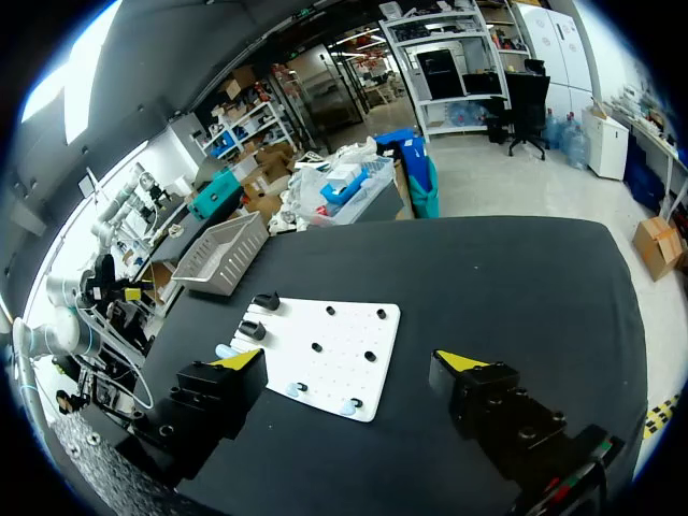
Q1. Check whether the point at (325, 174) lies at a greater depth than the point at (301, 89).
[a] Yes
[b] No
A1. b

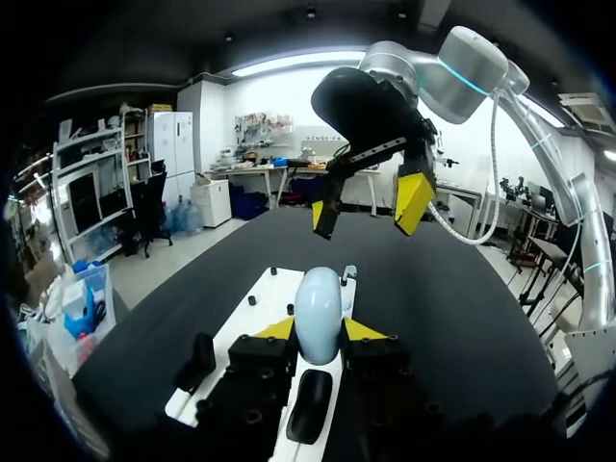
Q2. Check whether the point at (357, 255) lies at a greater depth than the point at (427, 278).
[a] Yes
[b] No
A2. a

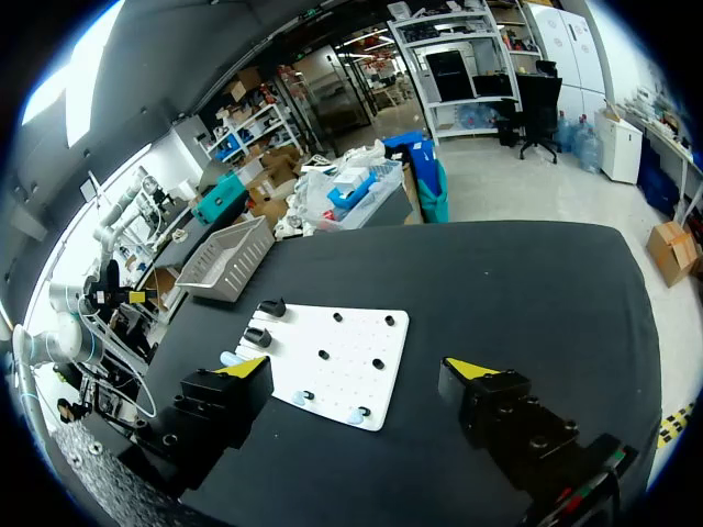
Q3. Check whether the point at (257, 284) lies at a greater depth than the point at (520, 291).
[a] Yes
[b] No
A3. a

